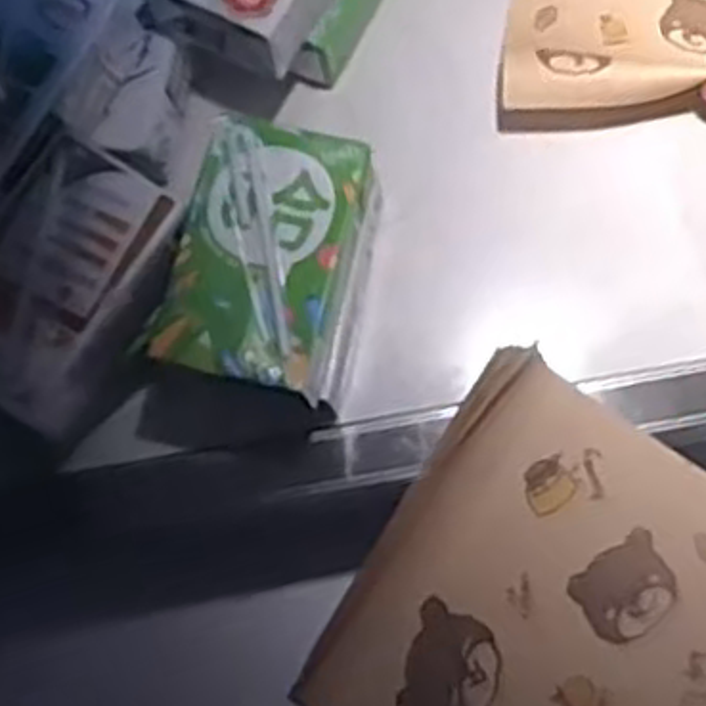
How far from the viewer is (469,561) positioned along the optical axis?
0.39 meters

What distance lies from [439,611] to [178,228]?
196mm

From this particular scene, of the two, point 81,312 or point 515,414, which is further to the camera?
point 81,312

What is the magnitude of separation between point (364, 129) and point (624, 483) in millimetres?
243

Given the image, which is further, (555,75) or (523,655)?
(555,75)

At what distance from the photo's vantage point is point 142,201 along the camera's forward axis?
1.589ft

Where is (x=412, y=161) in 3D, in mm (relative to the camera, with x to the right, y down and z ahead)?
(28, -91, 560)

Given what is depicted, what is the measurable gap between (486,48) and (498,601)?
296 mm

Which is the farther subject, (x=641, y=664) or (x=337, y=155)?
(x=337, y=155)

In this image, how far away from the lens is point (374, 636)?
14.52 inches

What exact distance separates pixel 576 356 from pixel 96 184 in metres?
0.23

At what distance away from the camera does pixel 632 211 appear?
0.56 metres

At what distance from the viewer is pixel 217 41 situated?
0.53m

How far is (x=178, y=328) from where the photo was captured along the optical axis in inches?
18.35

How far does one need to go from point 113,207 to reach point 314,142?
0.09 meters

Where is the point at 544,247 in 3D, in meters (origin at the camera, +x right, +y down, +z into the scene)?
(0.091, -0.050, 0.561)

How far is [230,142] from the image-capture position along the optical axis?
1.595 feet

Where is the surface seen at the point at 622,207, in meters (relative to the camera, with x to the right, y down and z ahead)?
(0.129, -0.070, 0.560)

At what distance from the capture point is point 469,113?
56.5cm

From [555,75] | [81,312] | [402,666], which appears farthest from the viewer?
[555,75]

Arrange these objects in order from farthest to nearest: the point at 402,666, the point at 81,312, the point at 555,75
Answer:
the point at 555,75, the point at 81,312, the point at 402,666

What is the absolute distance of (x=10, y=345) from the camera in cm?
47.4

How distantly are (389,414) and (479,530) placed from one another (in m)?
0.16
